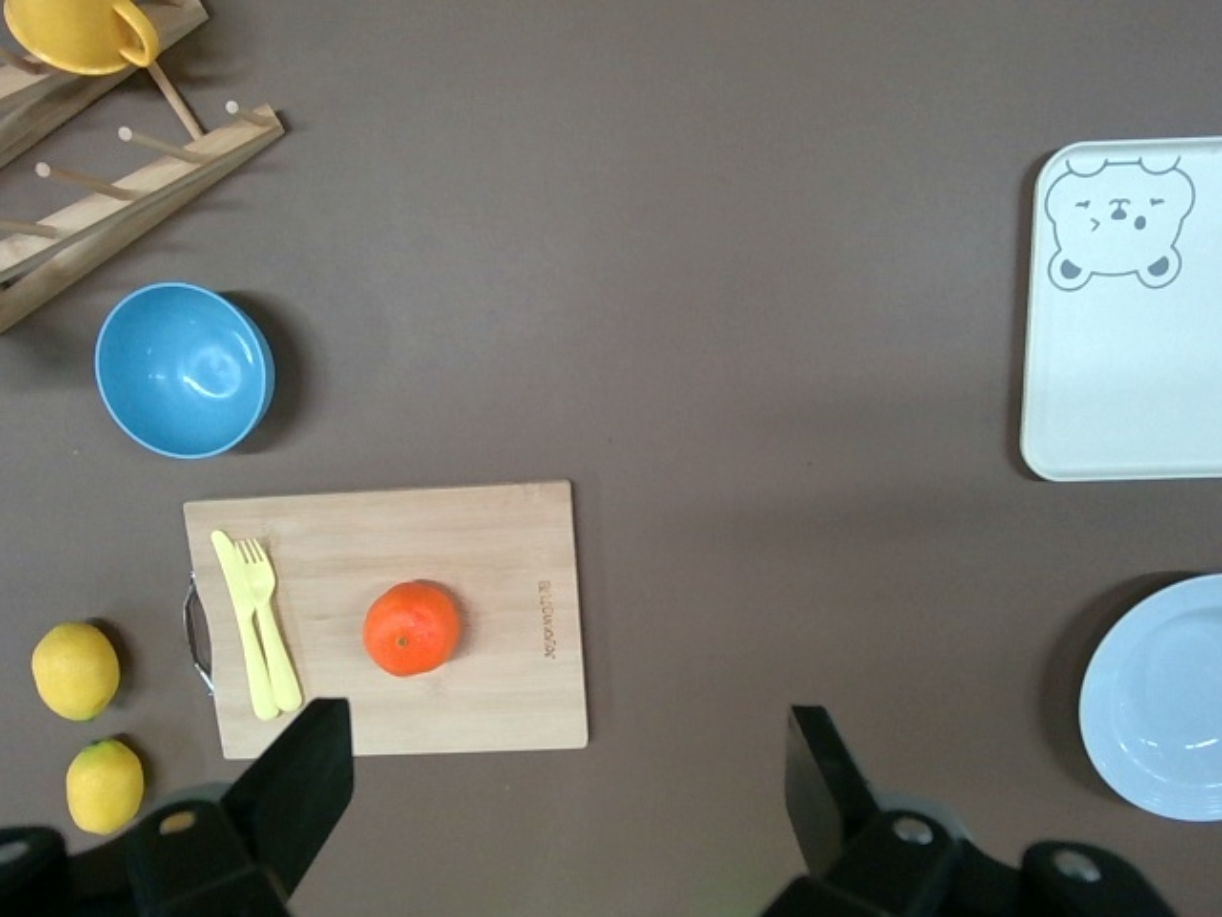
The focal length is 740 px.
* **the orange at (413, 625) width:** 7.6 centimeters
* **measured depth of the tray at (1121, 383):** 59.6 centimeters
